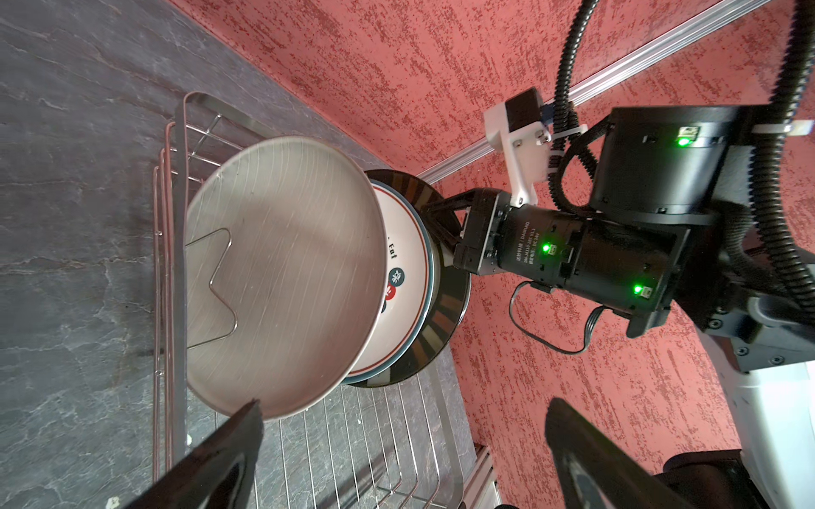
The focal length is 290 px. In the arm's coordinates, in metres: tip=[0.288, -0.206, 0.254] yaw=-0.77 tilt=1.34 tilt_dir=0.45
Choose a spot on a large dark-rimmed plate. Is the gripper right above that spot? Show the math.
Large dark-rimmed plate: pixel (445, 317)
Going straight down, the gripper lands at: (106, 468)
Offset right in the image ~ 0.148 m
Offset up in the image ~ 0.113 m
Image right, in the arm's axes = (cos(yaw), sin(yaw)) = (cos(-0.77), sin(-0.77)) = (0.718, -0.696)
Image up, in the arm's axes = (-sin(yaw), cos(yaw)) = (0.696, 0.718)
Move = offset right * image right + offset up * image up = 0.148 * (0.718, -0.696) + 0.113 * (0.696, 0.718) = (0.185, -0.022) m
Target = tip + move = (0.288, -0.206) + (0.185, -0.022) = (0.473, -0.228) m
Distance to move = sqrt(0.185**2 + (-0.022)**2) = 0.186 m
Lined up (within 0.02 m)? 0.186 >= 0.02, so no
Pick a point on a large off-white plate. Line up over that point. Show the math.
Large off-white plate: pixel (282, 272)
Going straight down, the gripper lands at: (106, 468)
Offset right in the image ~ 0.014 m
Offset up in the image ~ 0.113 m
Image right, in the arm's axes = (cos(yaw), sin(yaw)) = (cos(-0.77), sin(-0.77)) = (0.718, -0.696)
Image up, in the arm's axes = (-sin(yaw), cos(yaw)) = (0.696, 0.718)
Move = offset right * image right + offset up * image up = 0.014 * (0.718, -0.696) + 0.113 * (0.696, 0.718) = (0.089, 0.071) m
Target = tip + move = (0.288, -0.206) + (0.089, 0.071) = (0.377, -0.135) m
Distance to move = sqrt(0.089**2 + 0.071**2) = 0.114 m
Lined up before moving (within 0.02 m)? 0.114 >= 0.02, so no
